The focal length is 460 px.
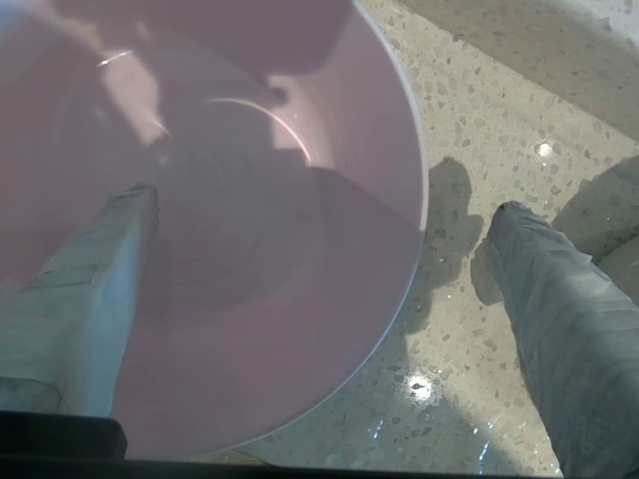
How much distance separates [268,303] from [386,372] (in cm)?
5.6

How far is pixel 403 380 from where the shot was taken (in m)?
0.176

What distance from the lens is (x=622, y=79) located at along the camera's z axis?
0.141 metres

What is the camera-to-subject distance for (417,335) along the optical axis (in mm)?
174

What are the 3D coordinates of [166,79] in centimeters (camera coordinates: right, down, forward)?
(-4.9, -5.1, 14.1)

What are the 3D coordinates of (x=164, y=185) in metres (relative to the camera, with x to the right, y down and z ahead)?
(-0.052, -0.018, 0.148)

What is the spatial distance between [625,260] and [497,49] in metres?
0.083

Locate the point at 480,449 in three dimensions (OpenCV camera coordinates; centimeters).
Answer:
(6.2, 8.1, 18.4)

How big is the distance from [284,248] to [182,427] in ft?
0.208

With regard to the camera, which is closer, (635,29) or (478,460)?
(635,29)

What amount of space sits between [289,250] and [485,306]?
0.077 metres

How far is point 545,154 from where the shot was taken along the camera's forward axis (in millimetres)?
167

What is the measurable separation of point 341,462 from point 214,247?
0.095 m

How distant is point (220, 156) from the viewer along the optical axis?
14.9cm

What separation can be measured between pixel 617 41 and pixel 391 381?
128 millimetres

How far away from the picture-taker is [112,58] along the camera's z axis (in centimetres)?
13.5

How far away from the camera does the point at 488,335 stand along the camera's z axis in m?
0.177

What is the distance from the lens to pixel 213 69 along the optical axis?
14.1 centimetres

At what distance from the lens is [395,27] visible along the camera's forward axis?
15.4cm

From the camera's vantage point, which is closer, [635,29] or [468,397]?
[635,29]
